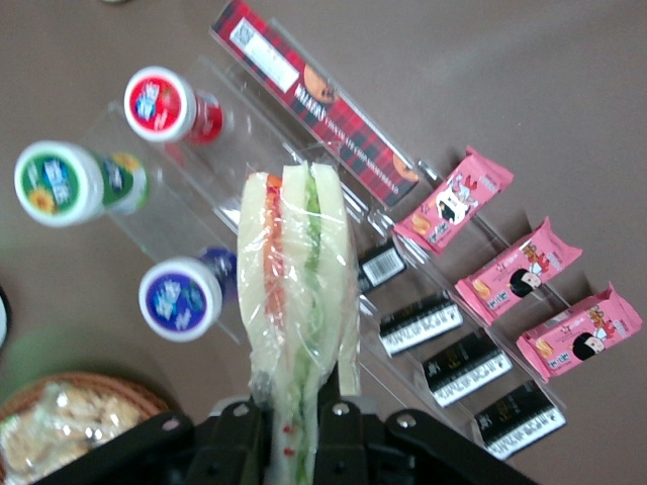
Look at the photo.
I want the one farther from the camera, the sandwich at (296, 293) or the red biscuit box at (314, 102).
the red biscuit box

Need depth of point (540, 129) from the camera.
17.5 inches

I'm trying to figure out if point (310, 71) or point (315, 298) is closer to the camera. Which?
point (315, 298)

